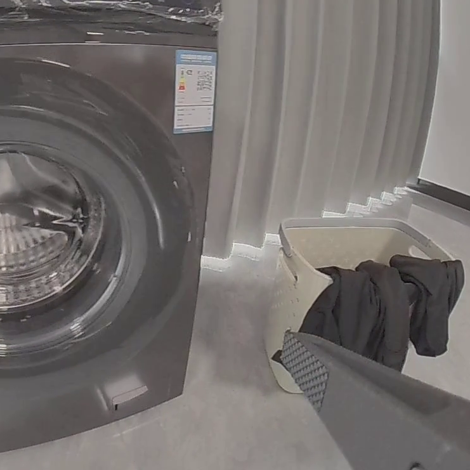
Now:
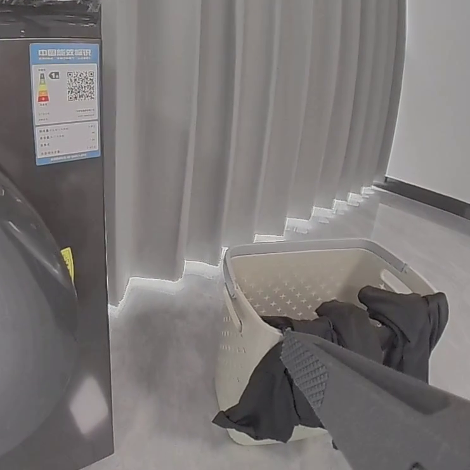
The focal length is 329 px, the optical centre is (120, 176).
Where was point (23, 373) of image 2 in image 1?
[149, 291]
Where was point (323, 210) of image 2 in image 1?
[358, 207]
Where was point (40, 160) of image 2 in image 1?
[176, 130]
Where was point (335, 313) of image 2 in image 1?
[372, 269]
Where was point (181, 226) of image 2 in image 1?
[234, 209]
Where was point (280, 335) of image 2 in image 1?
[330, 280]
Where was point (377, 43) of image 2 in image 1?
[412, 50]
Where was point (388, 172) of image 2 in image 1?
[421, 174]
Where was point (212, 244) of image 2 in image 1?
[258, 230]
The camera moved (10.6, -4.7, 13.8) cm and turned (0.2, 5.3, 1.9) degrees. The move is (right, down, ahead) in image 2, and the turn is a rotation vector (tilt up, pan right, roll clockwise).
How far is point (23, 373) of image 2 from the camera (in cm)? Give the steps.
Match in image 1: (149, 291)
Lens distortion: too large to triangulate
Depth ≈ 30.9 cm
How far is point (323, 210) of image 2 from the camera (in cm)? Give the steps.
Match in image 1: (358, 207)
Lens distortion: too large to triangulate
Depth ≈ 156.1 cm
